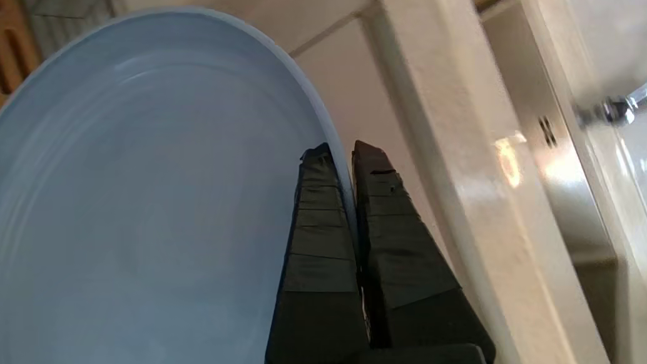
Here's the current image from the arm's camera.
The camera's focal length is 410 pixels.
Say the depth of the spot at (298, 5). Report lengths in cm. 36.9 cm
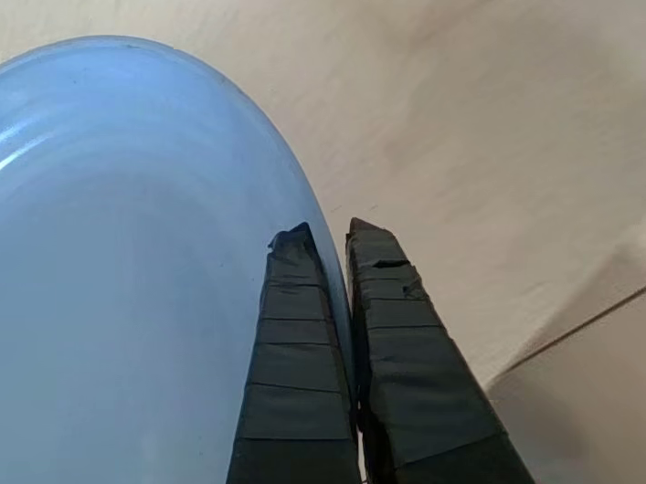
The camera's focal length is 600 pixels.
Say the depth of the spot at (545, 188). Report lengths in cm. 34.9 cm
